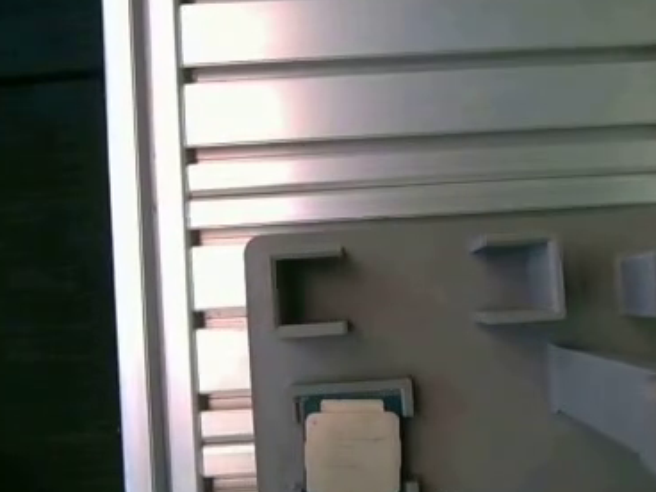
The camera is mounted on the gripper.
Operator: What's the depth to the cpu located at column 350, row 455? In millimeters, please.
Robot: The z-distance from the camera to the cpu located at column 350, row 455 is 317 millimeters.
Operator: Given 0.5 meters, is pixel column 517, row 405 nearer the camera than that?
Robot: Yep
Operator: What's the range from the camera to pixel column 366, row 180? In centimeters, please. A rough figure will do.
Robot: The range from the camera to pixel column 366, row 180 is 35 centimeters.
